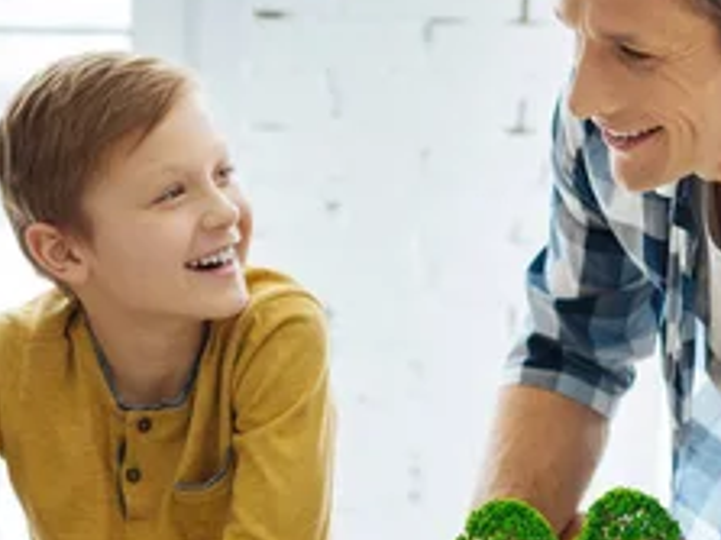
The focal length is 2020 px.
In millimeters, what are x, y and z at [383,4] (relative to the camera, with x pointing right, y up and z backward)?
(33, 391, -3011)

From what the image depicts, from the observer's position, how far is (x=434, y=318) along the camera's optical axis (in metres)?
3.09

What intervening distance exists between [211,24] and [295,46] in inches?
5.8

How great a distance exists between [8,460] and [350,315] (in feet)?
3.80

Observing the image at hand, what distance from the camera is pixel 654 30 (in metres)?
1.70

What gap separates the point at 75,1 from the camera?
317 centimetres

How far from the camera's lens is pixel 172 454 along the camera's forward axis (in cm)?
197

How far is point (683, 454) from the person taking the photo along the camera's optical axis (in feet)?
7.03

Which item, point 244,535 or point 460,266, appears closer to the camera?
point 244,535

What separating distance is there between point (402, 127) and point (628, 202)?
1072mm

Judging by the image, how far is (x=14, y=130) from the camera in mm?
2009

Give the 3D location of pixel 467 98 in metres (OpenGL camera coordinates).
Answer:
(0.16, 0.26, -3.04)

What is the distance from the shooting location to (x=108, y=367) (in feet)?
6.52

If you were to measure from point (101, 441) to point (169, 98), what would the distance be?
1.12 feet

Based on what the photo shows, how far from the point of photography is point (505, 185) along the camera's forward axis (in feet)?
10.1

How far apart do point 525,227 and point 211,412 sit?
3.91 feet

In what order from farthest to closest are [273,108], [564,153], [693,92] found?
[273,108] → [564,153] → [693,92]

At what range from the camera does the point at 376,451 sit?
3.12 m

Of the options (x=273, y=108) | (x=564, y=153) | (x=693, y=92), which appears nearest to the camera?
(x=693, y=92)

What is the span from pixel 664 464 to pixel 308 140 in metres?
0.79

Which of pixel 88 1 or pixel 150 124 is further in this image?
pixel 88 1

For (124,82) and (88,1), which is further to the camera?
(88,1)

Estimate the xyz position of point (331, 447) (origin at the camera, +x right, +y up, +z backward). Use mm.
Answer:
(-29, -175, -1979)
